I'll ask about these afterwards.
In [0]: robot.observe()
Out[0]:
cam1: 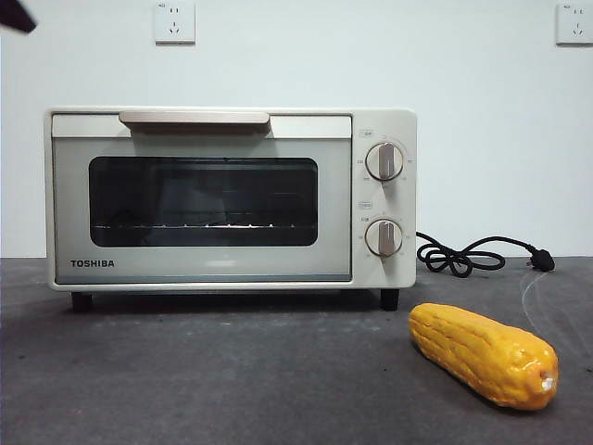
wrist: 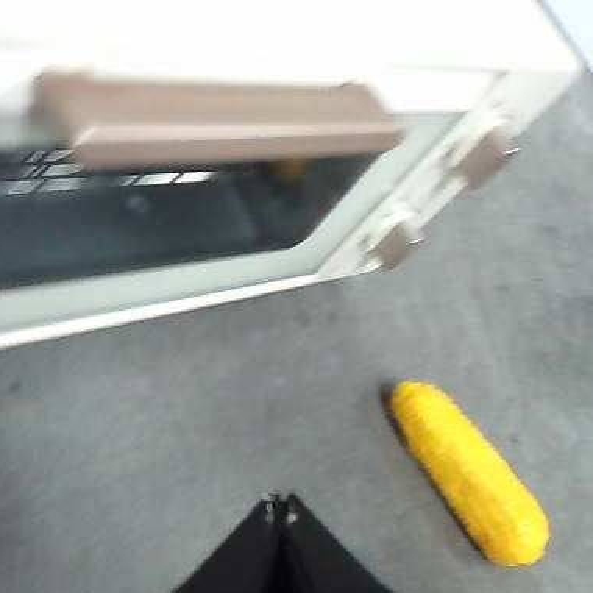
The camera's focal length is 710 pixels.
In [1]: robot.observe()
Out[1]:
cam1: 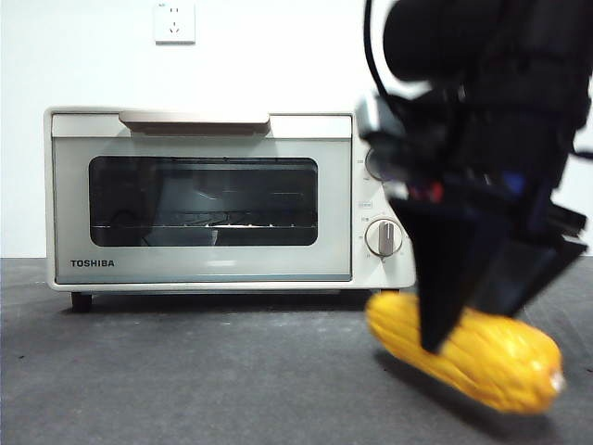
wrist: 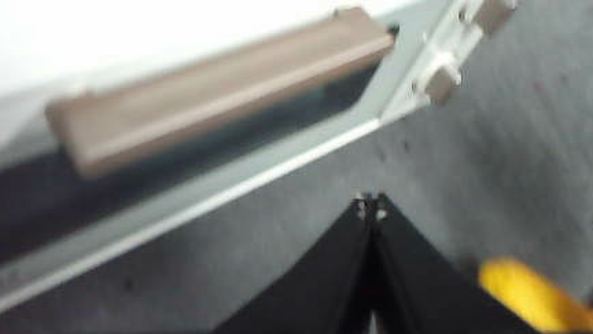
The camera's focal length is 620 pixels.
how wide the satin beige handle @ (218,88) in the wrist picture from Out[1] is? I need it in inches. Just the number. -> 1.0
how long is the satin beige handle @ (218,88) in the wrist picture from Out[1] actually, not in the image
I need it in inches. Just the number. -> 5.3
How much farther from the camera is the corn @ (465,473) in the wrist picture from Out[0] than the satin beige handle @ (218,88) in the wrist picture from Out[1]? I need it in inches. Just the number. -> 8.1
